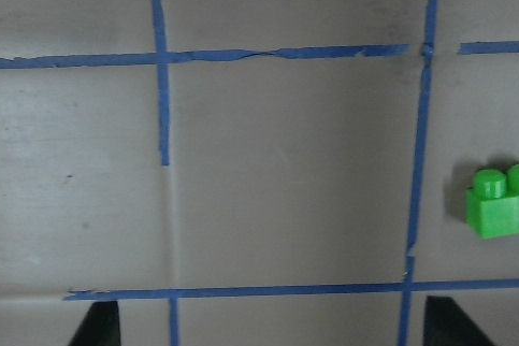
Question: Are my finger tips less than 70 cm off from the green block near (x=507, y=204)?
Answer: Yes

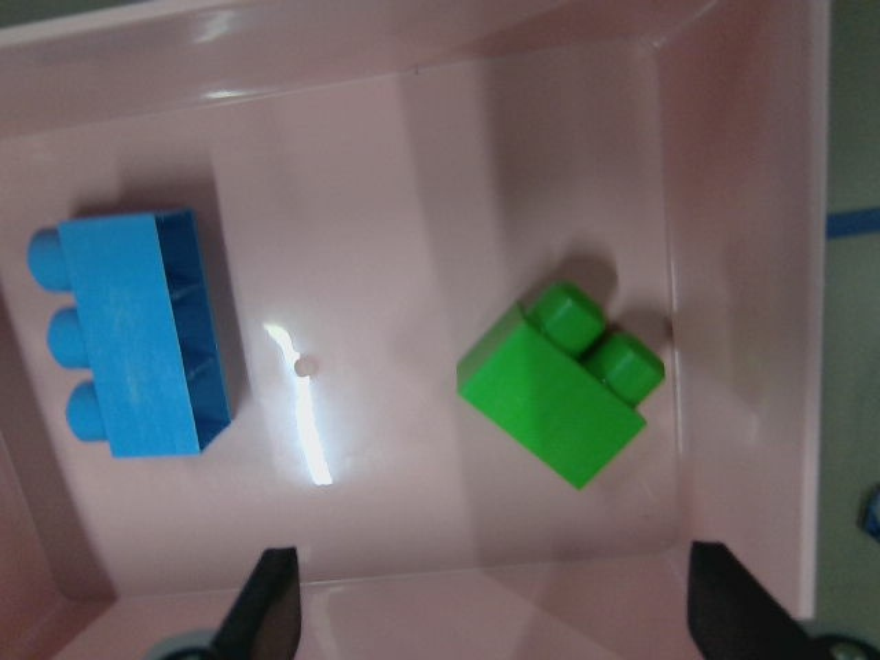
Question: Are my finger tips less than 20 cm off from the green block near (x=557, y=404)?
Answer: Yes

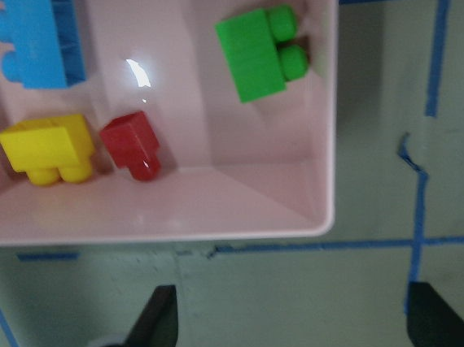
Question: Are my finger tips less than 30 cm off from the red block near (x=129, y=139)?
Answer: Yes

